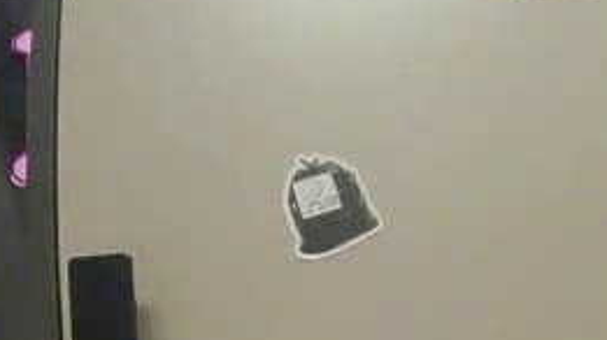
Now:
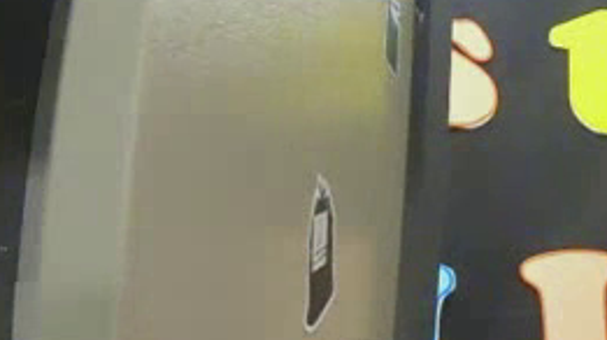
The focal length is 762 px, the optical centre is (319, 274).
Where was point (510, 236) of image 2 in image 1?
out of view
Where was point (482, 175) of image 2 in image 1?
out of view
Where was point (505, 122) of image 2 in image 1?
out of view
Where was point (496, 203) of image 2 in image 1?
out of view
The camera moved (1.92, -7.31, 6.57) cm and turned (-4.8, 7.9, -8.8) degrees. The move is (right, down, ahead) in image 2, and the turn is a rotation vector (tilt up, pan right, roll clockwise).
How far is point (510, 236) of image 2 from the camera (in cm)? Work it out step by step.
In image 1: out of view, so can't triangulate
Estimated depth ≈ 116.7 cm
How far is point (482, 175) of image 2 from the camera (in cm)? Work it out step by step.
In image 1: out of view, so can't triangulate
Estimated depth ≈ 117.9 cm
